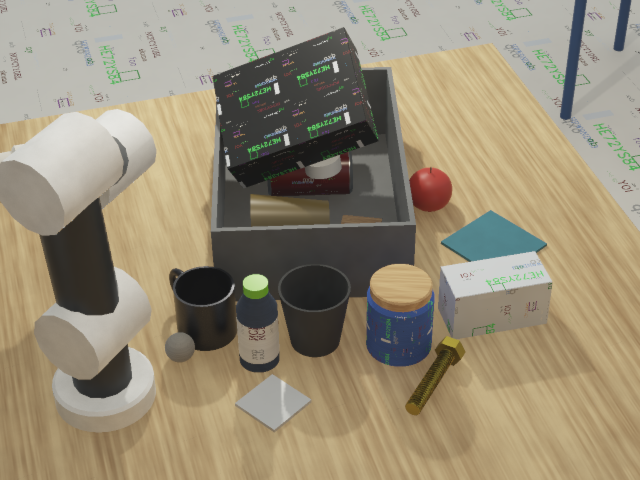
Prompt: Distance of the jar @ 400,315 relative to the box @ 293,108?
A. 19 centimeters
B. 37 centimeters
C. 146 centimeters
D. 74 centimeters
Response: B.

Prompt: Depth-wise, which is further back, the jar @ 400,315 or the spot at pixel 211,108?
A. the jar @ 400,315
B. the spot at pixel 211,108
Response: B.

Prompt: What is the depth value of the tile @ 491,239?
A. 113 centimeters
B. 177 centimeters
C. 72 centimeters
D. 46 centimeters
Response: B.

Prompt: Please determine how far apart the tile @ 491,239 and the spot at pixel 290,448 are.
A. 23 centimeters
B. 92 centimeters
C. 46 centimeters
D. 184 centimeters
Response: C.

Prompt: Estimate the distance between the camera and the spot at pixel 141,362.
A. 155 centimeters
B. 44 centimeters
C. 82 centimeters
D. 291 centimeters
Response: A.

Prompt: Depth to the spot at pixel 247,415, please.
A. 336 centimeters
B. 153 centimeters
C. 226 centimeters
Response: B.

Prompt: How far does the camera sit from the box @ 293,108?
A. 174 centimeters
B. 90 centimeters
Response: A.

